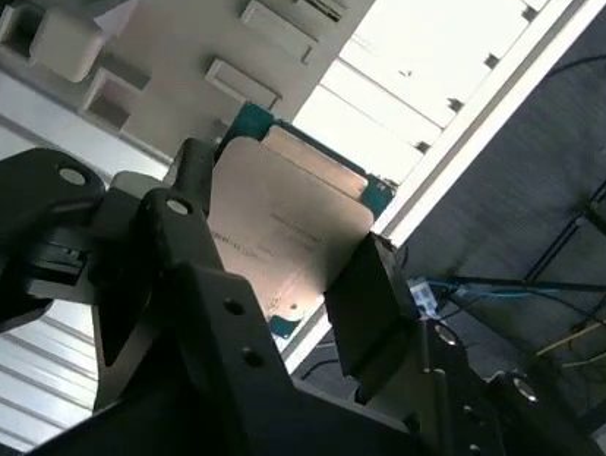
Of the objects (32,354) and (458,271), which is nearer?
(32,354)

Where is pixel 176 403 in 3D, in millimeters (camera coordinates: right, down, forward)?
(-16, 23, 73)

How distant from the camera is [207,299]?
0.08 metres

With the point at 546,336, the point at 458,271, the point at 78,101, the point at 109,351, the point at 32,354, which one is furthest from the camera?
the point at 546,336

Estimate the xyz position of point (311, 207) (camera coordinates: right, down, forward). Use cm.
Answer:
(0.2, -0.5, 14.5)

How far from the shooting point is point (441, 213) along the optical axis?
1.42 metres

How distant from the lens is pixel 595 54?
1.29 metres

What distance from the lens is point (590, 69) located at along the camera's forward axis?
4.267ft

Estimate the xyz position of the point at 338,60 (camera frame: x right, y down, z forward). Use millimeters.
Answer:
(26, -124, 438)

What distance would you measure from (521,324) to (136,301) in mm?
1612

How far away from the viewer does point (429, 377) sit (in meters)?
0.10

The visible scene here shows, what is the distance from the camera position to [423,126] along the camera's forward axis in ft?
1.54

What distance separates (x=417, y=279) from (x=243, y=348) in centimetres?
144.9

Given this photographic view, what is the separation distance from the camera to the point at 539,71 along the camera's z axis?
452mm

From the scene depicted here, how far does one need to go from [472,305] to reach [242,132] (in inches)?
57.86

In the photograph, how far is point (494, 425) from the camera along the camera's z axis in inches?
3.74

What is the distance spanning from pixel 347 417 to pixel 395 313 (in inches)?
1.77

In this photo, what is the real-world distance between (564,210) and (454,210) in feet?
0.87

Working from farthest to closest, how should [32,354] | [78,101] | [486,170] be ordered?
[486,170] → [32,354] → [78,101]

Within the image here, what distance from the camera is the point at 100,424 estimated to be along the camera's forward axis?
2.55 inches

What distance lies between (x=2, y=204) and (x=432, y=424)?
0.07m

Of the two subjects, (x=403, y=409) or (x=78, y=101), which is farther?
(x=78, y=101)

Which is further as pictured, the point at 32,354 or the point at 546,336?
the point at 546,336
